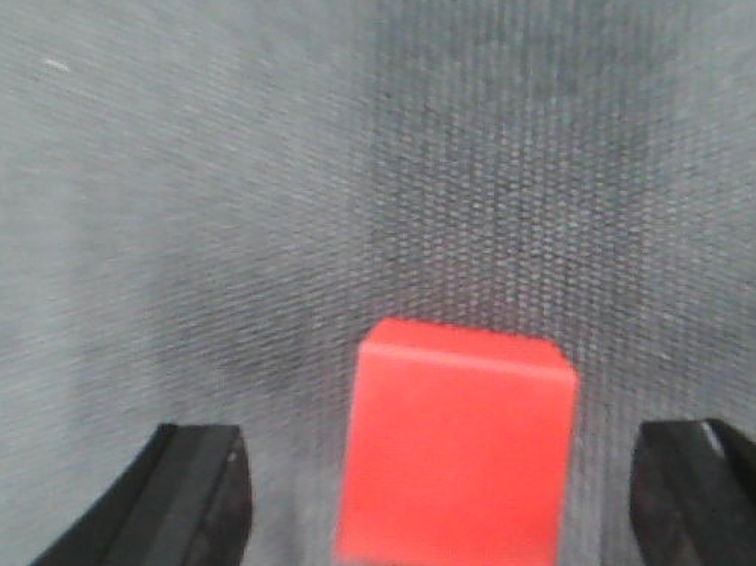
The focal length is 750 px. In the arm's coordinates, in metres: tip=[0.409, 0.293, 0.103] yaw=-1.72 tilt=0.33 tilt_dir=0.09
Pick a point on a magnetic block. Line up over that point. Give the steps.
Magnetic block: at (458, 444)
Where the gripper would land: (432, 453)
Offset right in the image ~ 0.004 m
Offset up in the image ~ 0.003 m
Image right, in the arm's axes = (cos(yaw), sin(yaw)) = (cos(-1.72), sin(-1.72)) = (-0.149, -0.989)
Image up, in the arm's axes = (-sin(yaw), cos(yaw)) = (0.989, -0.149)
Move = offset right * image right + offset up * image up = 0.004 * (-0.149, -0.989) + 0.003 * (0.989, -0.149) = (0.002, -0.004) m
Target = tip + move = (0.409, 0.293) + (0.002, -0.004) = (0.411, 0.289) m
Length of the move = sqrt(0.002**2 + (-0.004)**2) = 0.004 m
Lined up to begin with (within 0.02 m)? 0.004 < 0.02, so yes
